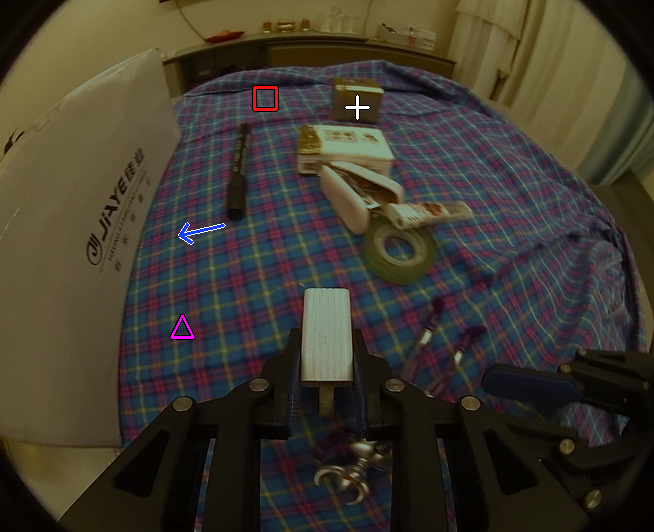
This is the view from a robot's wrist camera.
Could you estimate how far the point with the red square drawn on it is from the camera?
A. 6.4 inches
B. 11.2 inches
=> B
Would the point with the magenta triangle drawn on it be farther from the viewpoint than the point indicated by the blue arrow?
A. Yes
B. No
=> B
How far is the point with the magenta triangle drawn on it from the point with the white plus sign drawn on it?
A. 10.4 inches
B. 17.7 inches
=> A
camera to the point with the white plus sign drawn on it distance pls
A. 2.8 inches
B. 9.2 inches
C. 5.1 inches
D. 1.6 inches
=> B
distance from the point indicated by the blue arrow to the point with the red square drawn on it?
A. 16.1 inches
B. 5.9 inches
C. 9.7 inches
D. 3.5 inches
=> C
